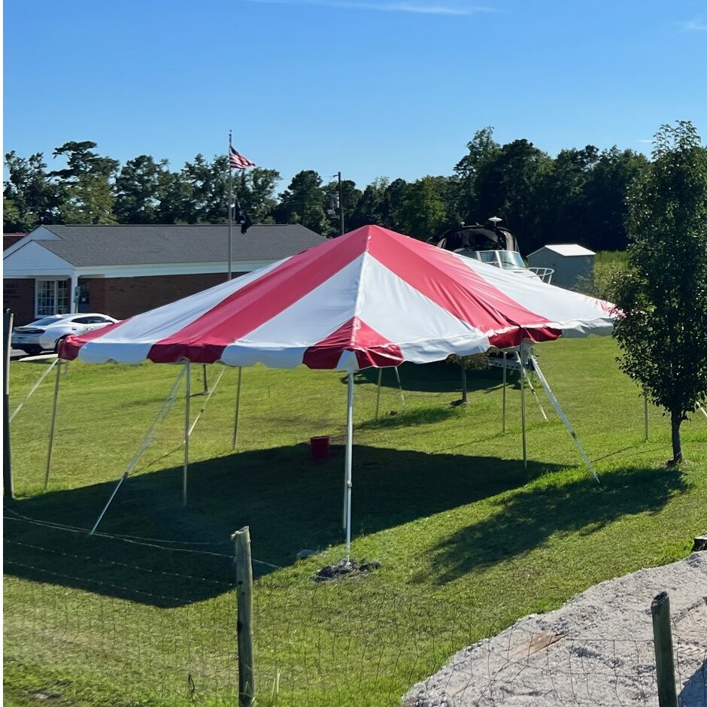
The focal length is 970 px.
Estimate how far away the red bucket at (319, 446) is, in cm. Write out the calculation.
Endpoints: (319, 436), (319, 459)
True span ≈ 34.4 cm
Apparent span = 459 - 436 = 23 px
Depth = focal length · true span / apparent span = 970 · 34.4 / 23 = 1450.8 cm
